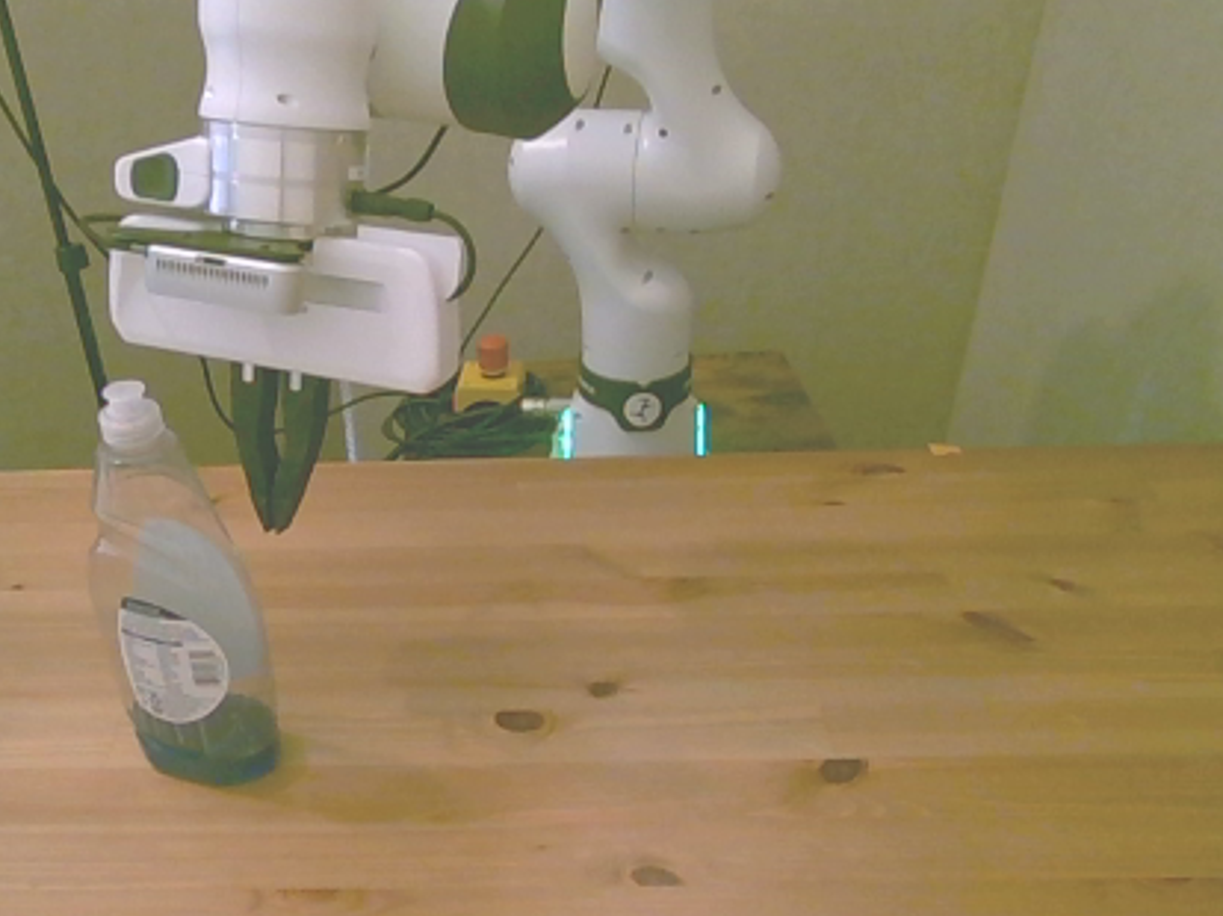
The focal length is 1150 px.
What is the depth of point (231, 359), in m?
0.640
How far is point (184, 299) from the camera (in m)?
0.629
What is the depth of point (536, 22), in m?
0.569
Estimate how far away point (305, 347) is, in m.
0.613
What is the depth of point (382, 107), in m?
0.636
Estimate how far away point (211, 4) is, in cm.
54.4
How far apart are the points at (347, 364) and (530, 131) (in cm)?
16.0
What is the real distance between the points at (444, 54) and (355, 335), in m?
0.149
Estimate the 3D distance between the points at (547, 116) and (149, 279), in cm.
23.3
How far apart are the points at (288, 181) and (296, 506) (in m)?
0.190
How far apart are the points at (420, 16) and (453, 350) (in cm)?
16.8
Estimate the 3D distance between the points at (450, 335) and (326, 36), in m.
0.154
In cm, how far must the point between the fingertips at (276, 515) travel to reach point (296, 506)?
1.5
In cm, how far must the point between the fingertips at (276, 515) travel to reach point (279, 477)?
3.2
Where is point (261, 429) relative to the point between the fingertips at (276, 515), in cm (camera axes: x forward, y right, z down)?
-2.8, -0.4, -4.8
